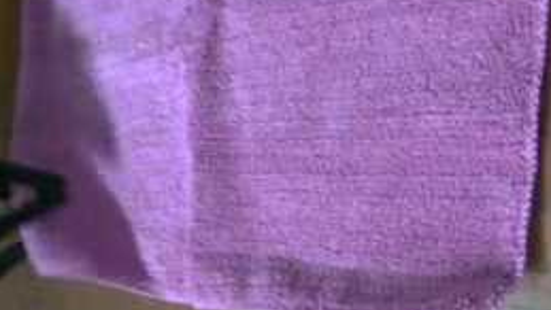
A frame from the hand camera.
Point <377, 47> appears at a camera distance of 270 mm.
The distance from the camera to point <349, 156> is 276 mm.
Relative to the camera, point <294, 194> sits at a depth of 293 mm.
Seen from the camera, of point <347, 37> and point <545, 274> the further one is point <347, 37>.
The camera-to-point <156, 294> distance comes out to 341 mm.
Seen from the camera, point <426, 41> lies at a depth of 257 mm.
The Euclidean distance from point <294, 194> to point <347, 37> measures 68 mm.
